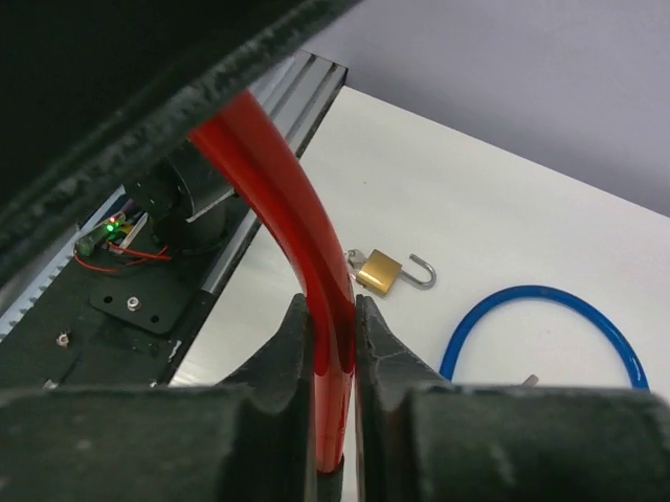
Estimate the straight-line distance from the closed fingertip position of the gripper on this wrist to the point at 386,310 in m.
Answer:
0.264

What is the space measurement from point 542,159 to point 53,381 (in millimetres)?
587

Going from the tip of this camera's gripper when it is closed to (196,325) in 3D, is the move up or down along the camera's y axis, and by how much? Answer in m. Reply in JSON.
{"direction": "down", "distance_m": 0.043}

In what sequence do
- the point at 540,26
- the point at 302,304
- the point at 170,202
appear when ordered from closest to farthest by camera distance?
the point at 302,304, the point at 170,202, the point at 540,26

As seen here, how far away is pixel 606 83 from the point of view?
0.494m

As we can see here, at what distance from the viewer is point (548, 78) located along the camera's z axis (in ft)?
1.681

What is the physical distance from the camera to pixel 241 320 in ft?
1.232

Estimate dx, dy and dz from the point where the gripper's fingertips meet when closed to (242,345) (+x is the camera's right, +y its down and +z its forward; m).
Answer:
(-0.075, 0.059, 0.215)

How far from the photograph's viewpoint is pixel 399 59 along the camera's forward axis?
1.822 feet

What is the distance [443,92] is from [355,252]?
0.277 metres

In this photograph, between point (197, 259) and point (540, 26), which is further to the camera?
point (540, 26)

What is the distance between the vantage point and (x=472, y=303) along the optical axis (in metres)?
0.427

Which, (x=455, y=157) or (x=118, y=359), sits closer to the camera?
(x=118, y=359)

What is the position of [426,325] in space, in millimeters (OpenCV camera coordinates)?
(83, 67, 406)

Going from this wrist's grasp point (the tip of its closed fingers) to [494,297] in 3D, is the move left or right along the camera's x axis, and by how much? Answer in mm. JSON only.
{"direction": "right", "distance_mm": 151}

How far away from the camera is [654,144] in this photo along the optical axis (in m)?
0.528

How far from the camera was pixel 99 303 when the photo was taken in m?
0.351

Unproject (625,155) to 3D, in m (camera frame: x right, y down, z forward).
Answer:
(0.360, -0.119, 0.550)

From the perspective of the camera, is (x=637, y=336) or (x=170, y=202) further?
(x=637, y=336)

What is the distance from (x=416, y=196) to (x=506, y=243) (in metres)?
0.108

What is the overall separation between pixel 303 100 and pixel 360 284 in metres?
0.247

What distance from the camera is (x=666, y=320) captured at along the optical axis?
1.521 feet

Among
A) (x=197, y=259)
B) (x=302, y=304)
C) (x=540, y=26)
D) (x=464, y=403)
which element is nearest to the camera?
(x=464, y=403)

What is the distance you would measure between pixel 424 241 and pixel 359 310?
0.343 metres

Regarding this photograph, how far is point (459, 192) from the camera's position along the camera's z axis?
19.84 inches

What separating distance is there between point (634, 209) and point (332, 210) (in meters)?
0.383

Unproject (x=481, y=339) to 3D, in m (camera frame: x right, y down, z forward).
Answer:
(0.133, 0.081, 0.409)
